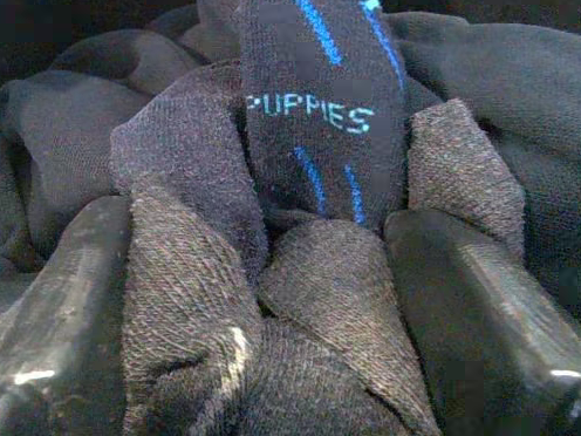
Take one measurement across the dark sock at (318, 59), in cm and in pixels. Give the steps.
Actual span ~ 3.4 cm
Opposite edges: (241, 63), (399, 56)
Span in the image = sqrt((399 - 241)**2 + (63 - 56)**2) = 158 px
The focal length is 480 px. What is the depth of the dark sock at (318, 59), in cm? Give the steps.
Distance = focal length * actual span / span in the image = 480 * 3.4 / 158 = 10.3 cm
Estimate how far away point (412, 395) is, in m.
0.070
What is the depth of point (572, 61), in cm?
10.4
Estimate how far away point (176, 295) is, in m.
0.076
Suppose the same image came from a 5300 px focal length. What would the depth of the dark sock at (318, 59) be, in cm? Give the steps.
Distance = focal length * actual span / span in the image = 5300 * 3.4 / 158 = 114.1 cm
